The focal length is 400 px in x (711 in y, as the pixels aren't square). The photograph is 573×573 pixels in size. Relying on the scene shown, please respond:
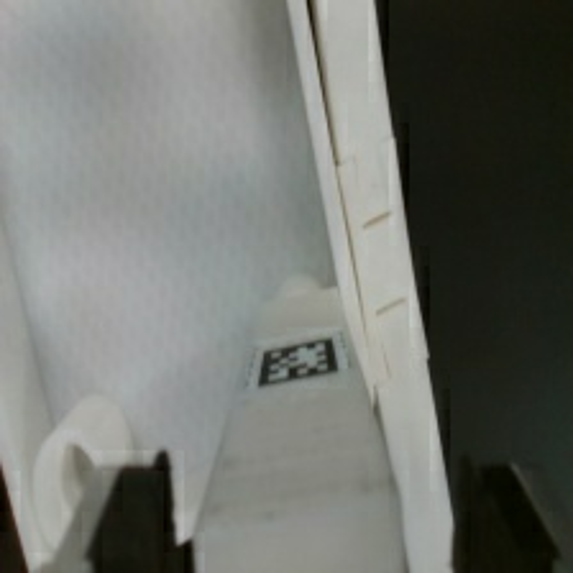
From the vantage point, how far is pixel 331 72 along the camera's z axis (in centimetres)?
15.1

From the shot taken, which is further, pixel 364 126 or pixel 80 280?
pixel 80 280

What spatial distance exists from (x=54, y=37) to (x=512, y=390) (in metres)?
0.225

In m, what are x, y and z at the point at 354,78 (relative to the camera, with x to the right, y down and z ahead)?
(0.024, -0.043, 0.150)

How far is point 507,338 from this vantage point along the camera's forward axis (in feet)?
0.611

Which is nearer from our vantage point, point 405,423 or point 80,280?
point 405,423

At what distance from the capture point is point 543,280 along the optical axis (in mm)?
183

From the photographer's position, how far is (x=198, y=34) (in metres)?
0.176

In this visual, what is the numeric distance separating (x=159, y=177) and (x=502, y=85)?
0.501ft

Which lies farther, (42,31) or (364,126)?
(42,31)

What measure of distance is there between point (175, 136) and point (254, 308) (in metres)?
0.056

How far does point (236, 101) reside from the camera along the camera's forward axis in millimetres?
178

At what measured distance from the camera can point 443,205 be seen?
181 mm

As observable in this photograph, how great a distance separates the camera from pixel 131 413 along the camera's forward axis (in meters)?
0.193

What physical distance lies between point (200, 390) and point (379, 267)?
90 millimetres

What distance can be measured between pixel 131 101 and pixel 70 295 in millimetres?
59

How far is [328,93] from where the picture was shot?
15.2cm

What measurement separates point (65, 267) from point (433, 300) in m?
0.169

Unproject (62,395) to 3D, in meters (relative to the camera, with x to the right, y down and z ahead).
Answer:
(-0.108, 0.030, 0.192)

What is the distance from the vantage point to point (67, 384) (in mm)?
192

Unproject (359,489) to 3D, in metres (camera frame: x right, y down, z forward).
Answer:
(0.011, 0.018, 0.062)
